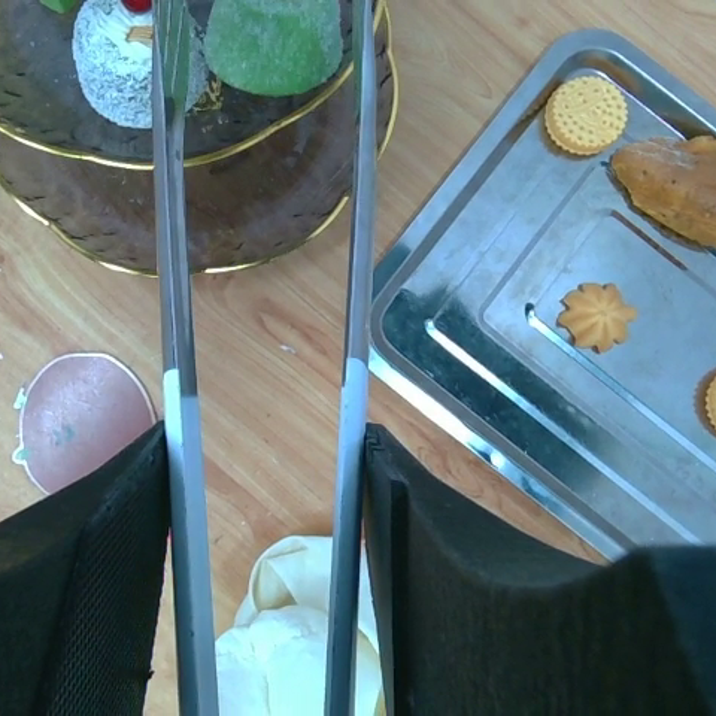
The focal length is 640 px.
Operator: Measured horizontally, which side edge of the photo is a longer distance from the orange star-shaped biscuit at pixel (594, 316): right or left?
Robot: left
Operator: Rotate the picture 90 degrees anticlockwise: which edge, bottom or top, is the orange star-shaped biscuit at pixel (594, 316) now closer to?
Robot: top
